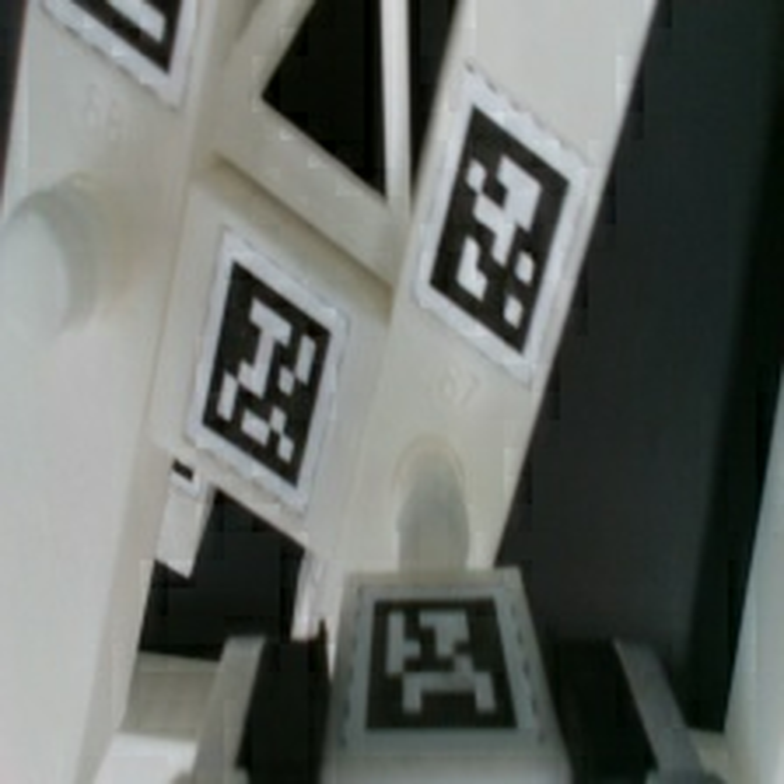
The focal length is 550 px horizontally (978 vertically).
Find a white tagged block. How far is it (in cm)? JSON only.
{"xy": [274, 348], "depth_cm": 10.7}
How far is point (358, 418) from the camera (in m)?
0.109
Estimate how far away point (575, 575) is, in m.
0.223
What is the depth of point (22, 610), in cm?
11.2
